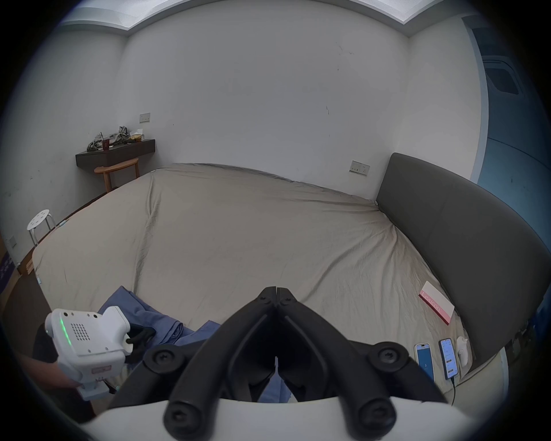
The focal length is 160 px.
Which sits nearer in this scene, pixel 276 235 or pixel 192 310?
pixel 192 310

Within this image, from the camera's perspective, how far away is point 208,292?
1.245 feet

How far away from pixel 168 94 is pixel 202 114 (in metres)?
0.489

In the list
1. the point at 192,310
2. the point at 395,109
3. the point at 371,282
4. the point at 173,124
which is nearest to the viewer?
the point at 192,310

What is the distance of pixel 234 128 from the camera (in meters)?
1.208

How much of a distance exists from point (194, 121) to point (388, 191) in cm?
179.6

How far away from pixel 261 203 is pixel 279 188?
0.304m

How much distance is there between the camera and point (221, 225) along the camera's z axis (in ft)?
2.100

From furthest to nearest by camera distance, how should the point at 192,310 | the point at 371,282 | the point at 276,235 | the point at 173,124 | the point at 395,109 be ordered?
1. the point at 173,124
2. the point at 395,109
3. the point at 276,235
4. the point at 371,282
5. the point at 192,310

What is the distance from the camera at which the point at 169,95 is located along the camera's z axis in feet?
3.406

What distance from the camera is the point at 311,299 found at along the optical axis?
418 millimetres

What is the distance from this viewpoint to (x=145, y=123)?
1.177 m

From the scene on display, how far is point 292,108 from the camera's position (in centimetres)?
108.8

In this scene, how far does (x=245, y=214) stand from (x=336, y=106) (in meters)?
1.116

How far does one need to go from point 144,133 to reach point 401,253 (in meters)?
2.426

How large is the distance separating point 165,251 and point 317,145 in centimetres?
126.9

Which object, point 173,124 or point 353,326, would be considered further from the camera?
point 173,124

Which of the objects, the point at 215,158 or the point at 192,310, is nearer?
the point at 192,310

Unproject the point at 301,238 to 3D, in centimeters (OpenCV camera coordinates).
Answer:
(10.9, 7.1, 66.3)

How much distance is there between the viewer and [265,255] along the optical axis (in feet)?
1.782

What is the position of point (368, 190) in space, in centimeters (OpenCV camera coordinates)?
(86.5, -28.5, 135.2)

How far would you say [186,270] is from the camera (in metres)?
0.422

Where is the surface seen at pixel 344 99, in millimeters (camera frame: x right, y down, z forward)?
(556, -971, 994)
